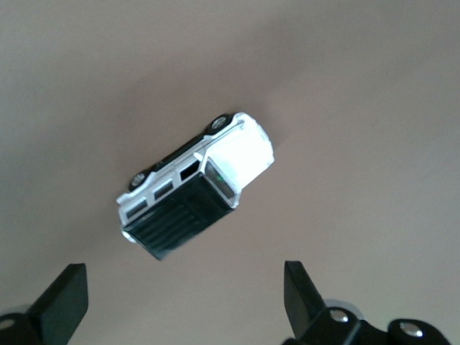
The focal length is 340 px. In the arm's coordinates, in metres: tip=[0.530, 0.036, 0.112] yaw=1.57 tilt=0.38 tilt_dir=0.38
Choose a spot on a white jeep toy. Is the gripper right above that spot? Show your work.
White jeep toy: at (195, 186)
Going straight down, the gripper lands at: (175, 180)
Error right in the picture ~ 0.014 m
Error up in the picture ~ -0.002 m
Picture right, in the arm's axes = (cos(yaw), sin(yaw)) = (cos(1.57), sin(1.57)) = (0.001, 1.000)
Picture up, in the arm's axes = (-sin(yaw), cos(yaw)) = (-1.000, 0.001)
Move = error right * picture right + error up * picture up = 0.014 * (0.001, 1.000) + (-0.002) * (-1.000, 0.001) = (0.002, 0.014) m
Target = tip + move = (0.530, 0.036) + (0.002, 0.014) = (0.532, 0.050) m
Length of the move = sqrt(0.002**2 + 0.014**2) = 0.014 m
Lined up (within 0.02 m)? 0.014 < 0.02, so yes
